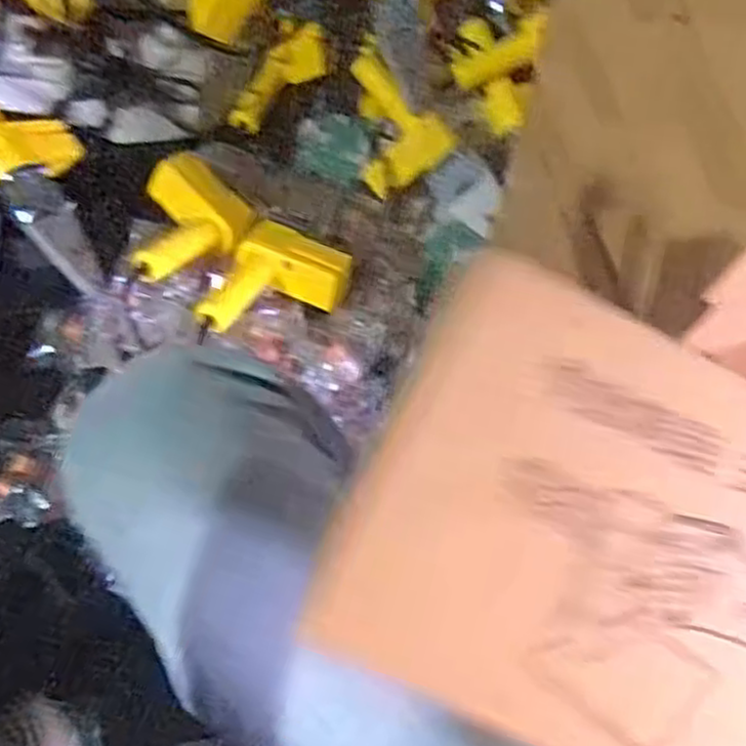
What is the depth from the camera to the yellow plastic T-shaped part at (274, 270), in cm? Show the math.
Edge pixels: (197, 304), (339, 303)
Actual size across the view ~ 15.0 cm
Size in the image = sqrt((339 - 197)**2 + (304 - 303)**2) = 142 px
Focal length ~ 770 px
Depth = focal length * actual size / size in the image = 770 * 15.0 / 142 = 81.3 cm
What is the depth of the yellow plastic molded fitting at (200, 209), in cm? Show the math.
Edge pixels: (219, 178), (133, 267)
Actual size across the view ~ 13.5 cm
Size in the image = sqrt((219 - 133)**2 + (267 - 178)**2) = 124 px
Depth = focal length * actual size / size in the image = 770 * 13.5 / 124 = 83.8 cm
